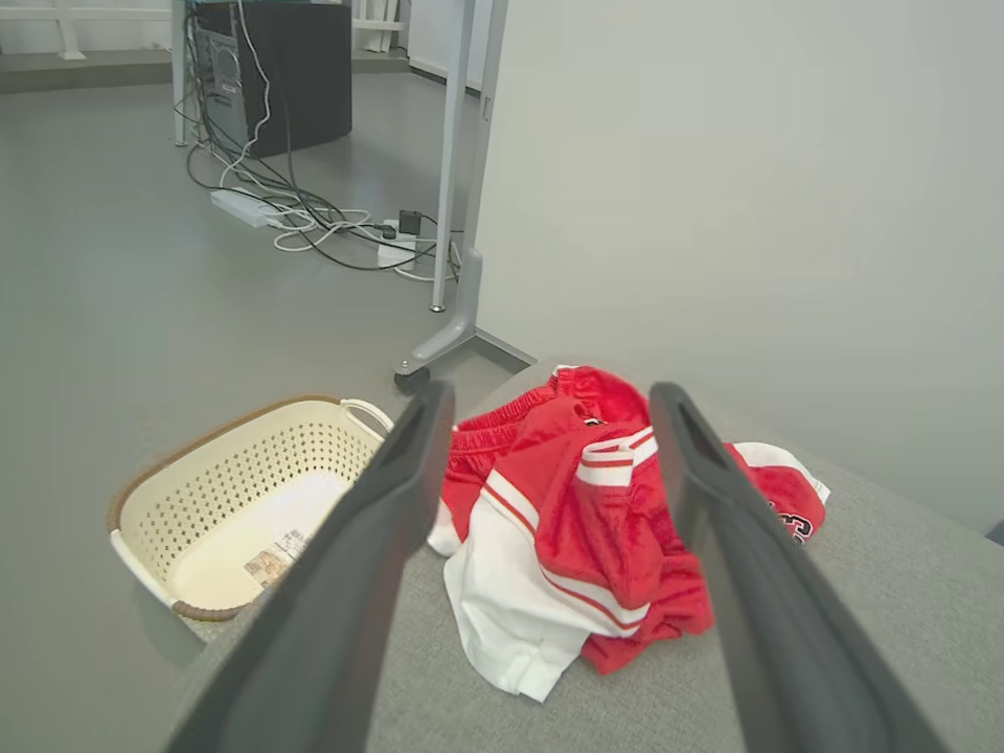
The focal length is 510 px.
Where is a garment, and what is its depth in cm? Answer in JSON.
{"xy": [573, 571], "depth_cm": 27.6}
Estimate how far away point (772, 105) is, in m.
0.633
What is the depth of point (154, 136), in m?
1.803
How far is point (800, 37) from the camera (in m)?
0.588
